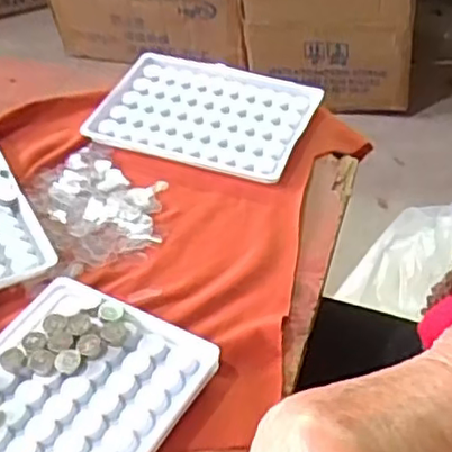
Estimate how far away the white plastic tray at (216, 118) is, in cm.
46.8
